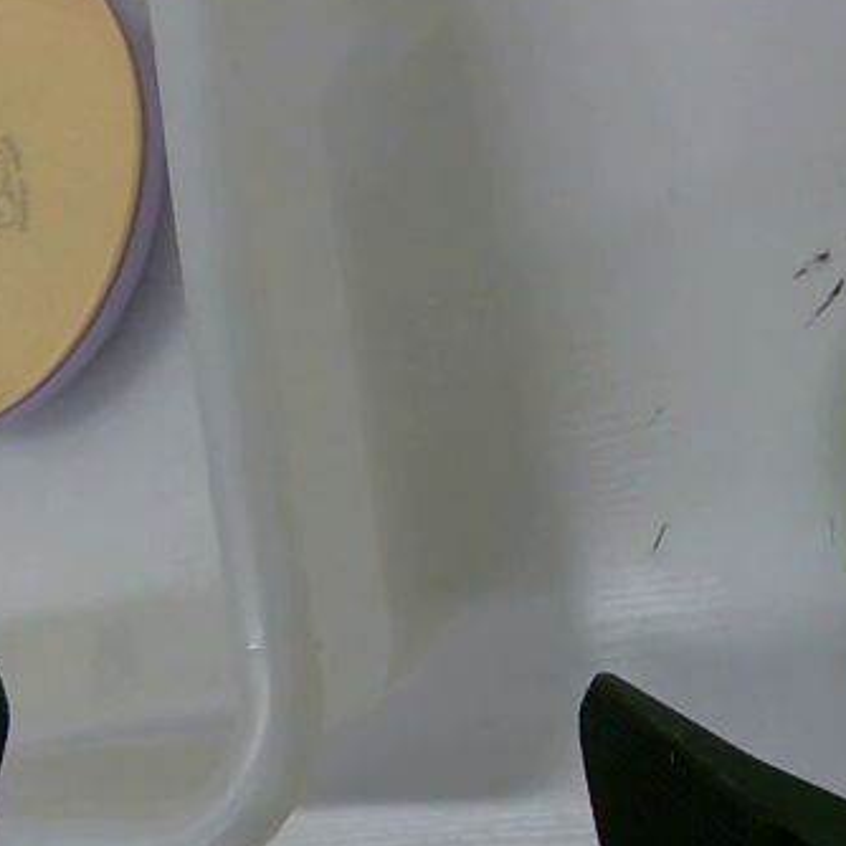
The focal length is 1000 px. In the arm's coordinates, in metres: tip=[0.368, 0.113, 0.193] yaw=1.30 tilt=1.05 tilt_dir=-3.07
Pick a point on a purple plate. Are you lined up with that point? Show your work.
Purple plate: pixel (150, 219)
Going straight down, the gripper lands at: (612, 671)
Offset right in the image ~ -0.158 m
Offset up in the image ~ 0.165 m
Image right, in the arm's axes = (cos(yaw), sin(yaw)) = (cos(1.30), sin(1.30)) = (0.267, 0.964)
Image up, in the arm's axes = (-sin(yaw), cos(yaw)) = (-0.964, 0.267)
Move = offset right * image right + offset up * image up = -0.158 * (0.267, 0.964) + 0.165 * (-0.964, 0.267) = (-0.201, -0.108) m
New position = tip + move = (0.368, 0.113) + (-0.201, -0.108) = (0.167, 0.005) m
Distance to move = sqrt((-0.201)**2 + (-0.108)**2) = 0.228 m
Lined up (within 0.02 m)? 0.228 >= 0.02, so no
